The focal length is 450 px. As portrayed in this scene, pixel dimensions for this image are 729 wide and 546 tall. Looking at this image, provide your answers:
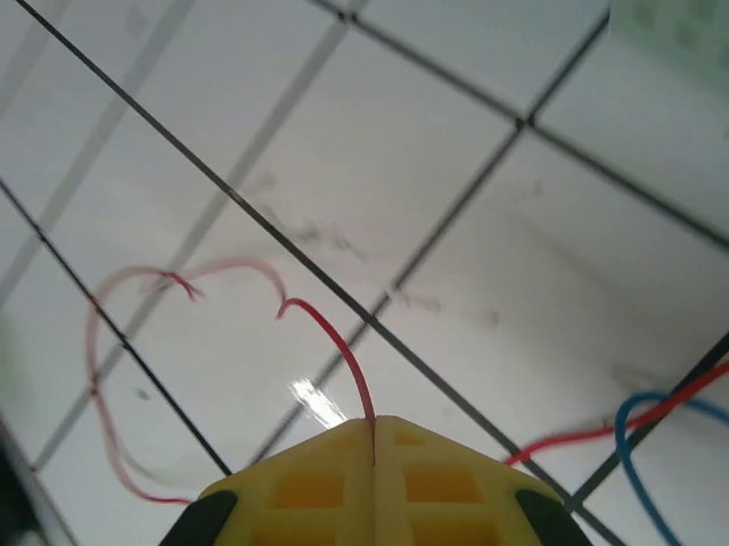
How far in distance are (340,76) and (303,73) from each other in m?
0.02

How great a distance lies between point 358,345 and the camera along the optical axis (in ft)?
0.63

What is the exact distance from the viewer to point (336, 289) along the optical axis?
19.7 centimetres

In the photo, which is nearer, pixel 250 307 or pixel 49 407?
pixel 250 307

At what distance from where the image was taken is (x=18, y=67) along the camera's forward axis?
0.30 m

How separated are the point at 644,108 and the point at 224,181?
18.3cm

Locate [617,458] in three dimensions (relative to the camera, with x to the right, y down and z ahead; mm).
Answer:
(87, 62, 153)

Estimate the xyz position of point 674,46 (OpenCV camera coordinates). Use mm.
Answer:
(101, -75, 144)

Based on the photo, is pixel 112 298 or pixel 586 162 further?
pixel 112 298

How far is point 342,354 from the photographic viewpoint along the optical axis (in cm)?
19.3

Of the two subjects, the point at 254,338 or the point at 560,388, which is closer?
the point at 560,388

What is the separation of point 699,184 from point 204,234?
0.21 metres

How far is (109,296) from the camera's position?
247mm

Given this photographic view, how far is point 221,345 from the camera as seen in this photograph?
8.53 inches

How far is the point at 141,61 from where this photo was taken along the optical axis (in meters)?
0.26

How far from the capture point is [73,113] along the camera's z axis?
0.27 metres

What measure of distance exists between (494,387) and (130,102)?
248 millimetres

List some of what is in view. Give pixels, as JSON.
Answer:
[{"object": "blue cable", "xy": [621, 438]}, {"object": "red cable", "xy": [333, 332]}]
